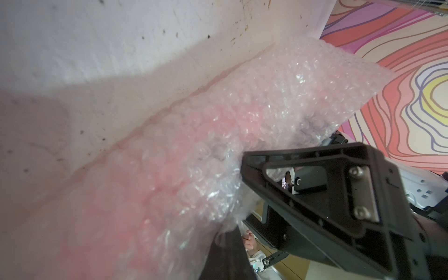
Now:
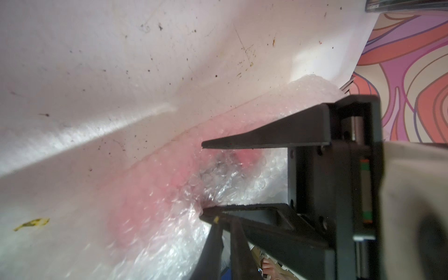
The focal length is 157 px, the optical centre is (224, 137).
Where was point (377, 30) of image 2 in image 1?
[333, 16]
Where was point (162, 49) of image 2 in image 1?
out of view
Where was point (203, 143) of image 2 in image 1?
moved
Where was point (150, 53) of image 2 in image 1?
out of view
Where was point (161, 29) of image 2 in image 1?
out of view
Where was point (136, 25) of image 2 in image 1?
out of view
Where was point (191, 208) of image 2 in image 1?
moved
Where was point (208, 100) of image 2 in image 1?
[197, 72]
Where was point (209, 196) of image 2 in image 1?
moved
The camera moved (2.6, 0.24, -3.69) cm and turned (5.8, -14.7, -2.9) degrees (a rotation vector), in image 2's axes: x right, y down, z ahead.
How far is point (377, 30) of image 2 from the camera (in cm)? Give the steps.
In image 1: (333, 16)
Lens distortion: small, but non-square pixels can throw off triangulation
Depth ≈ 43.1 cm
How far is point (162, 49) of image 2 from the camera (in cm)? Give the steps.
In image 1: out of view, so can't triangulate
Depth ≈ 10.0 cm
